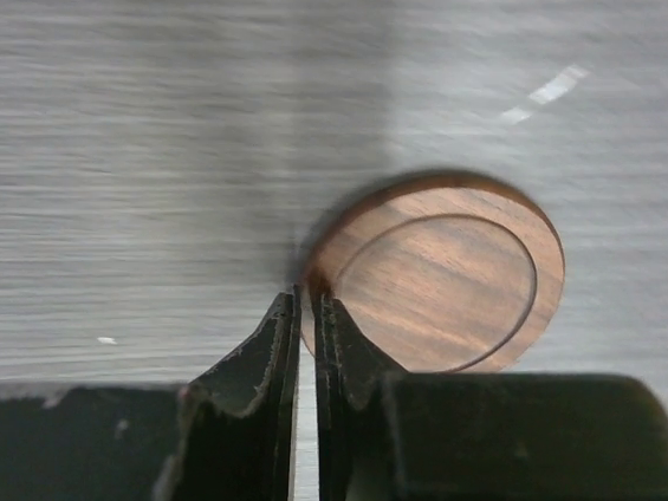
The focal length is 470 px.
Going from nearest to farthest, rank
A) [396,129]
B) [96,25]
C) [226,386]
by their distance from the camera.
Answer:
[226,386], [96,25], [396,129]

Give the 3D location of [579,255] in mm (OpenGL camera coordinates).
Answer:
(83, -2, -158)

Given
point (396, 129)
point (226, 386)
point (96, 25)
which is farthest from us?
point (396, 129)

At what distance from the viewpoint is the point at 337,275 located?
147mm

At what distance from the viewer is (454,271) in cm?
15.1

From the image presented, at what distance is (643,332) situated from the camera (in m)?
0.180

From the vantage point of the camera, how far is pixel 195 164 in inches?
5.12

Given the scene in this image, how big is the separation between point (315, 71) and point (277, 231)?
48 millimetres

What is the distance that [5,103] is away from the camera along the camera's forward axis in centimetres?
11.7

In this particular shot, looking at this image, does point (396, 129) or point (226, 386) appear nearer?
point (226, 386)

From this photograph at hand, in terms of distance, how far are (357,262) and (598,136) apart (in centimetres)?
7.9

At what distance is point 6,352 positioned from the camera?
0.527 feet

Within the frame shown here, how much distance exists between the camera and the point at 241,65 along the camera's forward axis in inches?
4.62

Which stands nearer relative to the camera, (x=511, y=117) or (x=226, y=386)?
(x=226, y=386)

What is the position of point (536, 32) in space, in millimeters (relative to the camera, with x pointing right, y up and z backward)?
(52, 56, -119)

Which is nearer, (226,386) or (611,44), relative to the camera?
(226,386)

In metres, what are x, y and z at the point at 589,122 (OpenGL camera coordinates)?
(0.073, 0.037, -0.133)

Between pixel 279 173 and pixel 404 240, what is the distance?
0.043m

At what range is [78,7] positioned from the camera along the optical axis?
107mm

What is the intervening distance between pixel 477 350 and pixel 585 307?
43 millimetres

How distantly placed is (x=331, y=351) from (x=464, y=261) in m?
0.070

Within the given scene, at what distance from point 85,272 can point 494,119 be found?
5.22 inches

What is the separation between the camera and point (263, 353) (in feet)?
0.305
